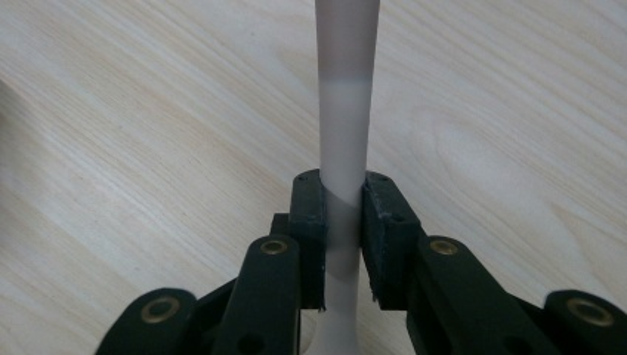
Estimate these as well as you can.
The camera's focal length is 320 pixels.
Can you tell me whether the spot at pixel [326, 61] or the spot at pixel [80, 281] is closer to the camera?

The spot at pixel [326, 61]

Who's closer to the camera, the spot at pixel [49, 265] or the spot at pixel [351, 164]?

The spot at pixel [351, 164]

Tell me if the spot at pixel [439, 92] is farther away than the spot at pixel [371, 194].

Yep

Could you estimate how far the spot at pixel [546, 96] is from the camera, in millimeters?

161 millimetres

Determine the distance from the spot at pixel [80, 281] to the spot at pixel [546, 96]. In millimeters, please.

244 millimetres

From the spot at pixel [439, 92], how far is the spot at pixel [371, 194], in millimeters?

100 millimetres

